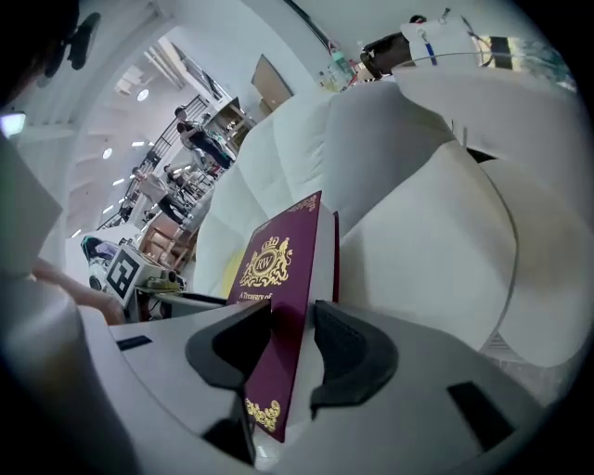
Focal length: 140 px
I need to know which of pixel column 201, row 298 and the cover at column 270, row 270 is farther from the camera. pixel column 201, row 298
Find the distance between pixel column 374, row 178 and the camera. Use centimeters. roughly 16.6 centimeters
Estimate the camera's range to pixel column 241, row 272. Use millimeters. roughly 144 millimeters
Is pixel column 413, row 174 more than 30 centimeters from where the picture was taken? no
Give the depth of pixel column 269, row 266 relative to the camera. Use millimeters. roughly 124 millimeters
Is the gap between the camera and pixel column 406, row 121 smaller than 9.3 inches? yes
